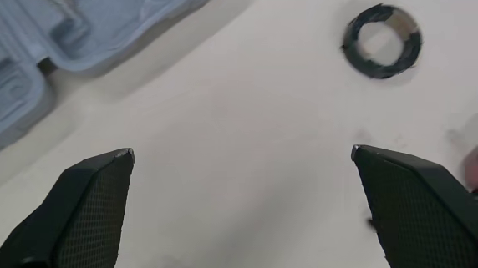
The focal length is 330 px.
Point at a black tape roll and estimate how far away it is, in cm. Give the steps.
Pixel: (393, 17)
Opposite edges: (366, 10), (398, 73)
Size in pixels = √((398 − 366)² + (73 − 10)²) = 71 px
Actual size ≈ 4.4 cm
Depth = focal length × actual size ÷ size in pixels = 330 × 4.4 ÷ 71 = 20.5 cm
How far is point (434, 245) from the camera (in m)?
0.065
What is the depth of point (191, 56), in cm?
19.4
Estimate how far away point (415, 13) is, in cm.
20.8
